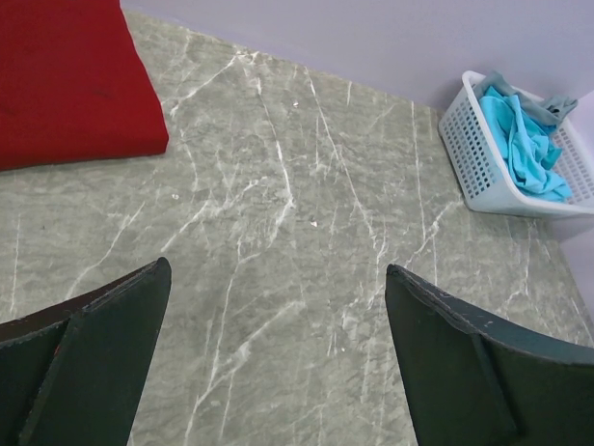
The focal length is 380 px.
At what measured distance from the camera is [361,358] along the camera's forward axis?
1.440 feet

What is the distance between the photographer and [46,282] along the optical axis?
12.60 inches

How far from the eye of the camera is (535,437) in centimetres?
6.2

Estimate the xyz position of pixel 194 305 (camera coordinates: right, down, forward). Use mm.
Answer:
(-102, 82, 373)

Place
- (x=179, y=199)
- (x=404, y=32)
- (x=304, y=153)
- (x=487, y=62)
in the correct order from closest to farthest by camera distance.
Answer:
(x=179, y=199) → (x=304, y=153) → (x=404, y=32) → (x=487, y=62)

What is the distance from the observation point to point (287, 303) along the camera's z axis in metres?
0.424

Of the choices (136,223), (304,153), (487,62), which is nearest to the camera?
(136,223)

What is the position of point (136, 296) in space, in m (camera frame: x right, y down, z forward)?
(-0.050, 0.023, 0.117)

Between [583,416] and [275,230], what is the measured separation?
0.411 metres

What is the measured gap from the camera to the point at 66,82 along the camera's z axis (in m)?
0.369

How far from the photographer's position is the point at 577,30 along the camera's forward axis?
2.150 feet

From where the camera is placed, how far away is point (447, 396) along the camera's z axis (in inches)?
3.53

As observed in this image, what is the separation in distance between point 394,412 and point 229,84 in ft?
1.536

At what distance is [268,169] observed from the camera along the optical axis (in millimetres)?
493

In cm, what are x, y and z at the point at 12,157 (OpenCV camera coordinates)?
(-25.4, -5.8, 32.9)

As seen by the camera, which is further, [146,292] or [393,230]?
[393,230]

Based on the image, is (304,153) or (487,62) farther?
(487,62)

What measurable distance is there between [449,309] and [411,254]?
0.475 meters

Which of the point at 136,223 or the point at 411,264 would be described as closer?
the point at 136,223

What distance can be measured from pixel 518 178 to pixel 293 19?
0.454 meters

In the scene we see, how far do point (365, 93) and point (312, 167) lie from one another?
0.757 ft

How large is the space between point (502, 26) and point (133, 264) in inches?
26.22

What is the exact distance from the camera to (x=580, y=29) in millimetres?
654
